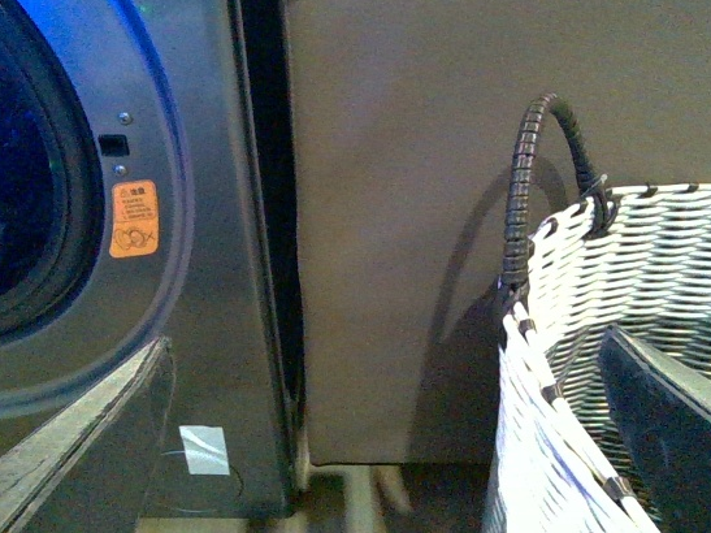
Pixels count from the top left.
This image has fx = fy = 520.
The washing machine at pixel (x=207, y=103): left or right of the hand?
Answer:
left
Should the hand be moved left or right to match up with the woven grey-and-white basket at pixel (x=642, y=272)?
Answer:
right
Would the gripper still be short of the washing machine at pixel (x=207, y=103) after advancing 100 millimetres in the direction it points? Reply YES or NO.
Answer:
YES
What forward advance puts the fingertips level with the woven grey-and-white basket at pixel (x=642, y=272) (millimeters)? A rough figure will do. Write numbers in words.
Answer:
two hundred forty-eight millimetres
